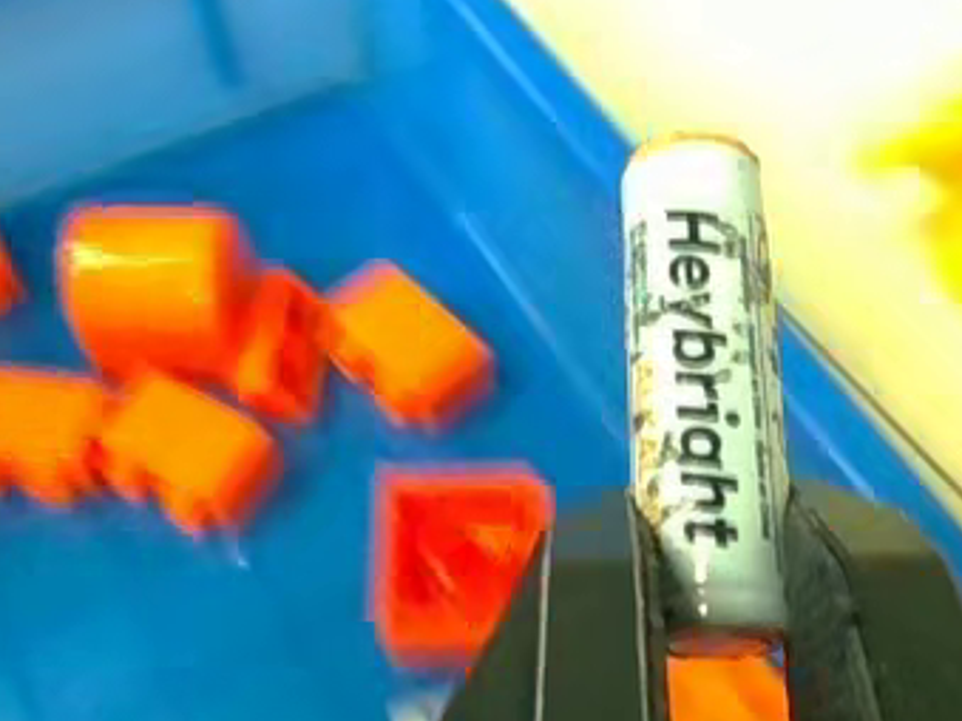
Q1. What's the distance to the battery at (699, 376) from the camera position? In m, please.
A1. Roughly 0.102m.

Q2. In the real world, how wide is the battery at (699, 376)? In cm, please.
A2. I'd put it at 1.4cm.

